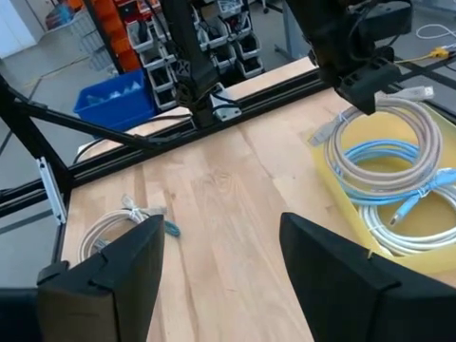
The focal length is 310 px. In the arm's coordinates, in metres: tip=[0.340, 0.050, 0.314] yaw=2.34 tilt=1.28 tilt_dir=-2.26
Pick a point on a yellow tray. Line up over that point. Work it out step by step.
Yellow tray: pixel (431, 218)
Spot straight below the gripper: below the picture
Offset right in the picture ≈ 0.219 m
Offset up in the picture ≈ 0.214 m
Picture right, in the arm's axes = (cos(yaw), sin(yaw)) = (cos(2.34), sin(2.34)) = (-0.696, 0.718)
Picture up, in the arm's axes = (-sin(yaw), cos(yaw)) = (-0.718, -0.696)
Move = offset right · picture right + offset up · picture up = 0.219 · (-0.696, 0.718) + 0.214 · (-0.718, -0.696) = (-0.306, 0.008) m
Goal = tip + move = (0.340, 0.050) + (-0.306, 0.008) = (0.034, 0.058) m
Length of the move = √((-0.306)² + 0.008²) = 0.306 m
Already lined up (within 0.02 m)? 0.306 ≥ 0.02, so no
